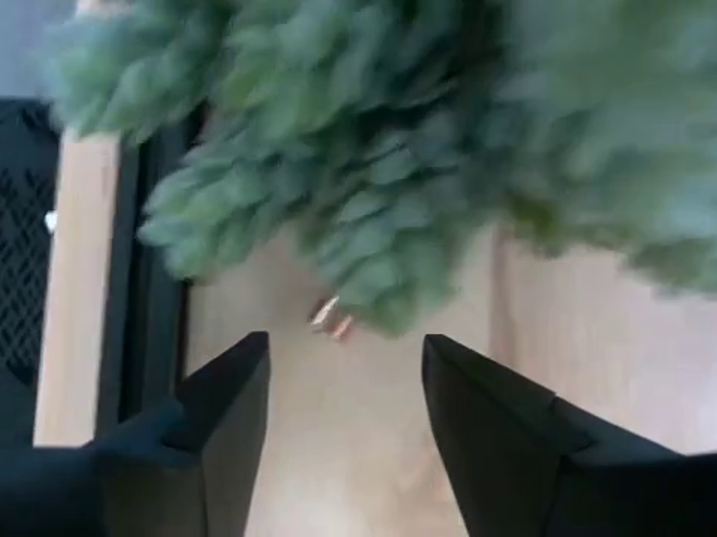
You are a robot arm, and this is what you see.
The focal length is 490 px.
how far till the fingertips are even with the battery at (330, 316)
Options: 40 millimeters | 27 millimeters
40 millimeters
